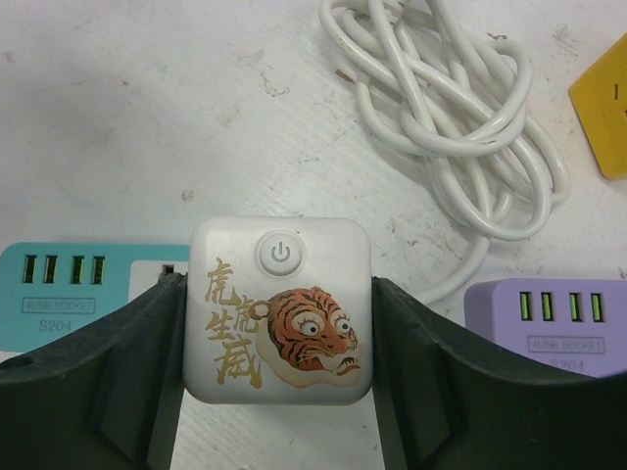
left/right shift for the purple power strip (millimeters; positive means right): 133
camera range to the purple power strip (millimeters): 181
